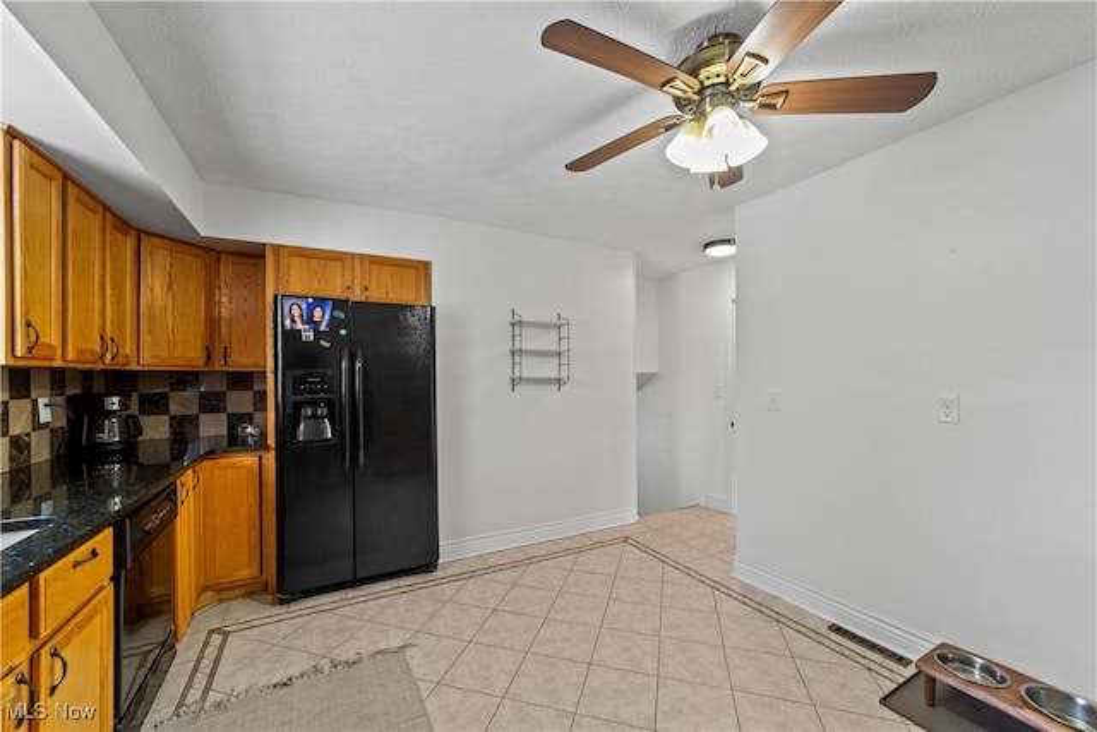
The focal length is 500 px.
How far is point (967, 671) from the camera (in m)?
1.858
